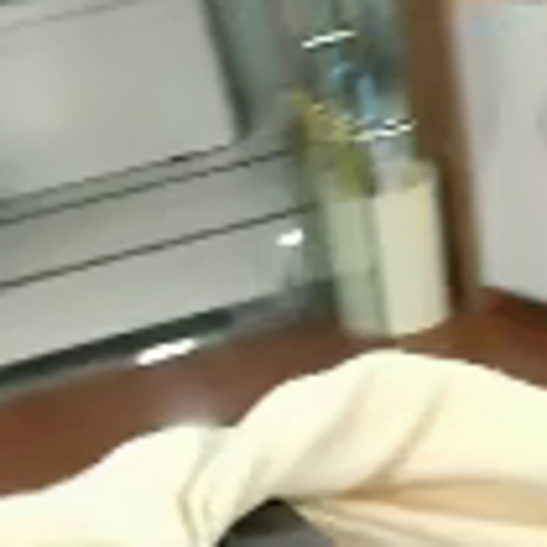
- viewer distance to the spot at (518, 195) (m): 3.00
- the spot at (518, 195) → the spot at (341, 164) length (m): 0.43
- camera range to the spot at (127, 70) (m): 2.94
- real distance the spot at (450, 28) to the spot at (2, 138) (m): 1.08
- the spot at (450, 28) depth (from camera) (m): 2.94
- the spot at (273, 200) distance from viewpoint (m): 3.14
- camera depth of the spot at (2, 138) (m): 2.94
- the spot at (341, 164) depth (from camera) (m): 3.07
